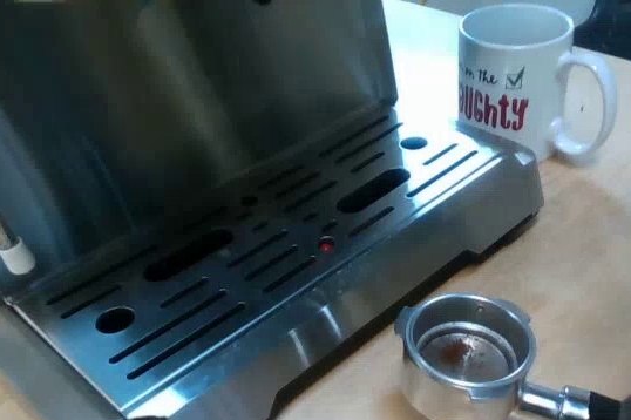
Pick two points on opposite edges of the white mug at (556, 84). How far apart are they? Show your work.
Physical size ≈ 10.9 cm
Opposite edges: (459, 84), (615, 84)
Apparent size = 615 − 459 = 156 px
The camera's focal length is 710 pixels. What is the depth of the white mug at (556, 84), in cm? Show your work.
Depth = focal length × physical size / apparent size = 710 × 10.9 / 156 = 49.6 cm
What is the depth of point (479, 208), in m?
0.428
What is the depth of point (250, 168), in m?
0.452
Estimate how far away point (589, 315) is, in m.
0.419
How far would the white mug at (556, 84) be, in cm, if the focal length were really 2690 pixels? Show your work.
Depth = focal length × physical size / apparent size = 2690 × 10.9 / 156 = 188.0 cm
